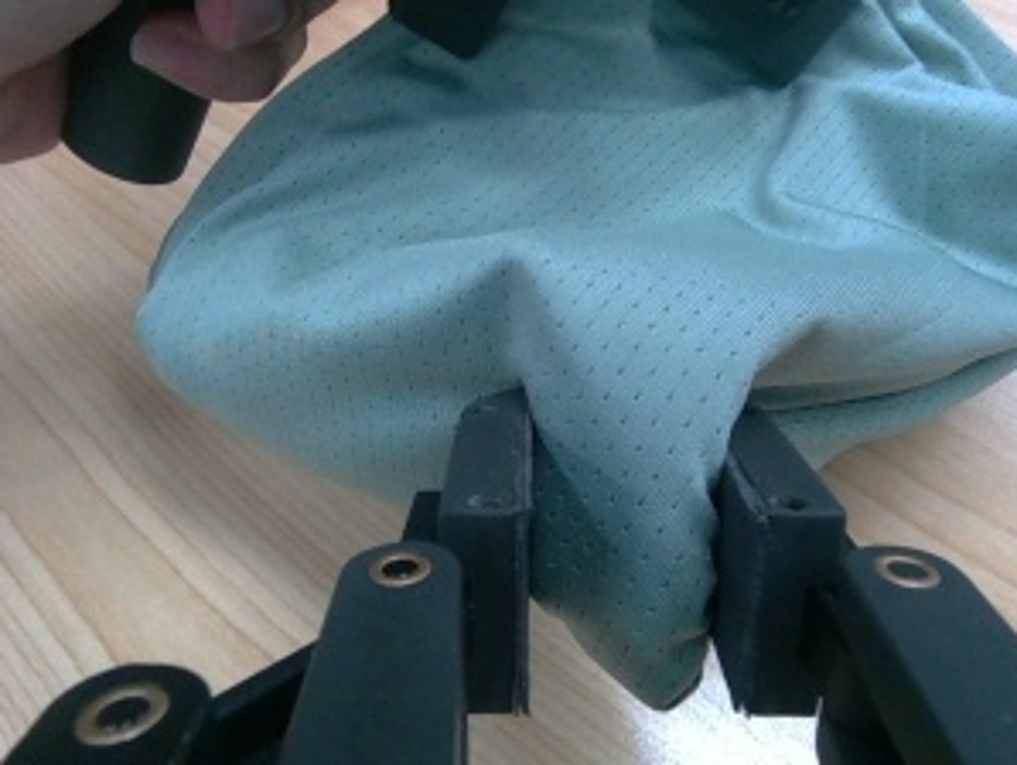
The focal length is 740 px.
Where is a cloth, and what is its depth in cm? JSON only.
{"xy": [674, 179], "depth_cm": 12.2}
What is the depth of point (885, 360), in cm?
10.4
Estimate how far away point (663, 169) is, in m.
0.123
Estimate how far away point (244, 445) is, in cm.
17.2
